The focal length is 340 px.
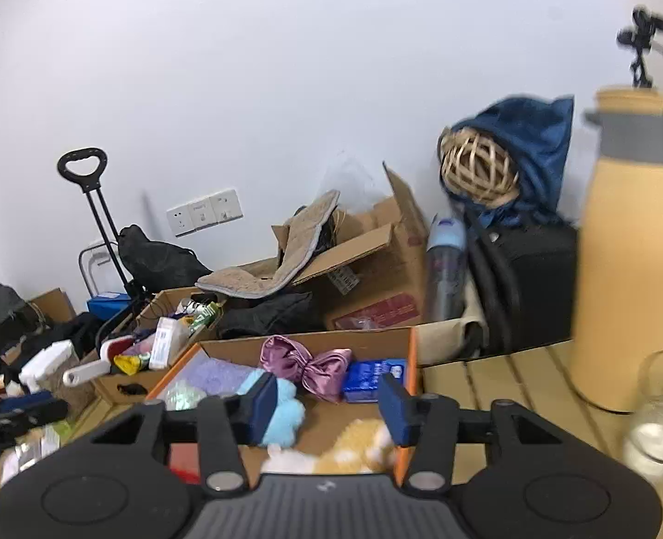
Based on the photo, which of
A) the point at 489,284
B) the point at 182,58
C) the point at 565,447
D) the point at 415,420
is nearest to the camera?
the point at 565,447

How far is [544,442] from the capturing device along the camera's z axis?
0.07 metres

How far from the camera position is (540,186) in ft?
2.07

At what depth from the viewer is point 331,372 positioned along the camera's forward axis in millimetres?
393

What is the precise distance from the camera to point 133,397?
18.95 inches

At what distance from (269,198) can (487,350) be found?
0.73m

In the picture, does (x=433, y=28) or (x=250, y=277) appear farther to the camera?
(x=433, y=28)

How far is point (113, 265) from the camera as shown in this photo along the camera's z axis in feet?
3.61

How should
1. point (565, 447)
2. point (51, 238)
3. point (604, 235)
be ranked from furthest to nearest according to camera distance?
point (51, 238), point (604, 235), point (565, 447)

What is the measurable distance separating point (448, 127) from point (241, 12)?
2.155 feet

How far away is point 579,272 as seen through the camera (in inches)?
11.26

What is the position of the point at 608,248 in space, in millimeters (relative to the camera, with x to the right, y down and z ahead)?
(239, -25, 225)

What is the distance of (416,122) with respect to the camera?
2.707ft

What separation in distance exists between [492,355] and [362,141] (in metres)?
0.65

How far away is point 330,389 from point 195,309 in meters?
0.41

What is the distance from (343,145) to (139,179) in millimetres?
662

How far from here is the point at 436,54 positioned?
29.32 inches

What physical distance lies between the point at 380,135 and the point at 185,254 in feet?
1.99

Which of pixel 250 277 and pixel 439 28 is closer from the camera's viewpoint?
pixel 250 277

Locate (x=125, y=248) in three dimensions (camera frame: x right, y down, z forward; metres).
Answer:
(-0.553, -0.067, 0.810)

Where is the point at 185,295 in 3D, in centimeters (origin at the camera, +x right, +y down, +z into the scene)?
(-33.6, 5.5, 74.4)

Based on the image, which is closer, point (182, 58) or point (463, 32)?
point (463, 32)

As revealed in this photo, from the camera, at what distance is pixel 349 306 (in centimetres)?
60.0
